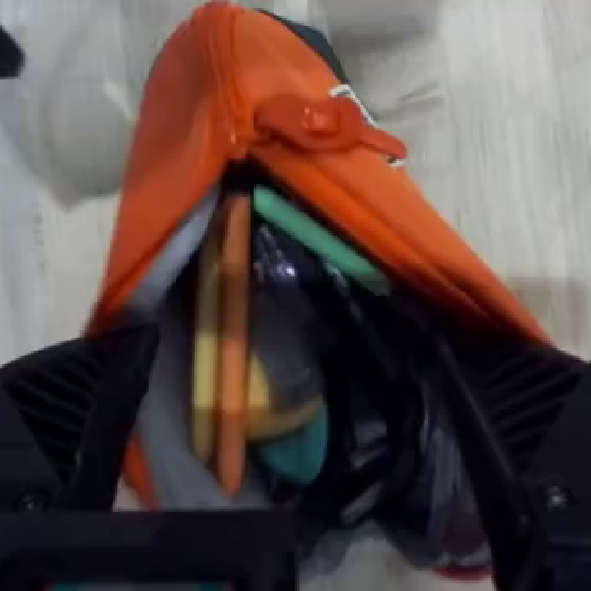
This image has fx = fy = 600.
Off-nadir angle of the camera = 3°
